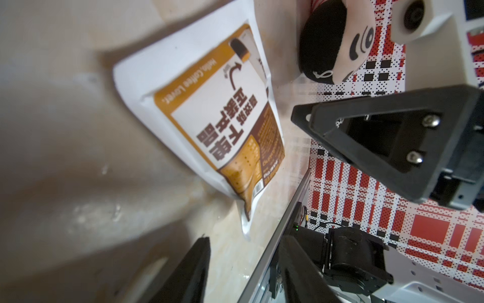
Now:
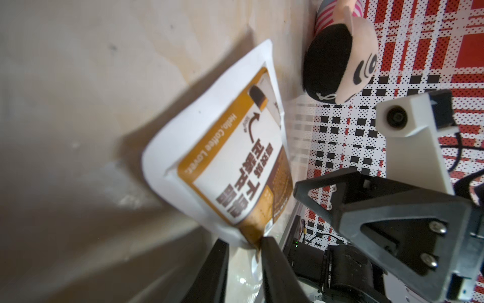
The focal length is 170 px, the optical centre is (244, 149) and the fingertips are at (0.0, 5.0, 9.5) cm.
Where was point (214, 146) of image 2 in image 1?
[192, 84]
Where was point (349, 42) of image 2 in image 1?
[343, 13]
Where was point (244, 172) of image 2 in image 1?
[225, 115]
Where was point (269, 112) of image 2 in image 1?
[252, 66]
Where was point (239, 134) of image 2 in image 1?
[220, 78]
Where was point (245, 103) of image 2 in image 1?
[226, 53]
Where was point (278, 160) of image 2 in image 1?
[264, 115]
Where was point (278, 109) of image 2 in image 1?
[263, 68]
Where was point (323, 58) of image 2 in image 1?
[318, 34]
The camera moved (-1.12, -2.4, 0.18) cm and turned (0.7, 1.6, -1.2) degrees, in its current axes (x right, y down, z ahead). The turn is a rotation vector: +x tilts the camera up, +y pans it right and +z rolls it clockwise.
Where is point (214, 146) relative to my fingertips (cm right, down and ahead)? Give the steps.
In image 1: (192, 84)
Lens distortion: small
With the camera's turn undone = (192, 84) rotated by (-0.7, -1.6, 1.2) degrees = (188, 85)
Disparity in y = 85 - 146 = -61 px
Pixels from centre = 85 - 149 = -64 px
Depth = (focal length * move down - pixels from centre * move ahead) / disparity = (170 * (-2.4) - (-64) * 0.18) / (-61) = (-408 - (-11.52)) / (-61) = -396.48 / (-61) = 6.5 cm
Right of the camera = (x - centre x) * depth / focal length = (214 - 244) * 6.5 / 170 = -1.1 cm
Down from the camera = (y - centre y) * depth / focal length = (146 - 149) * 6.5 / 170 = -0.1 cm
Offset = (right, down, depth) - fingertips = (-1.1, -0.1, 6.5) - (0.0, 5.0, 9.5) = (-1.1, -5.1, -3.0) cm
Between the fingers? no
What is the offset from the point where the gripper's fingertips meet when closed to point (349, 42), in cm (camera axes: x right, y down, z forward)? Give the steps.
In image 1: (343, 13)
Lens distortion: small, but non-square pixels can throw off triangulation
Estimated depth ~ 21.0 cm
Right of the camera ~ 12.9 cm
Down from the camera ~ -12.4 cm
Offset = (right, down, depth) - fingertips = (12.9, -12.4, 21.0) - (0.0, 5.0, 9.5) = (12.9, -17.4, 11.5) cm
Between the fingers? no
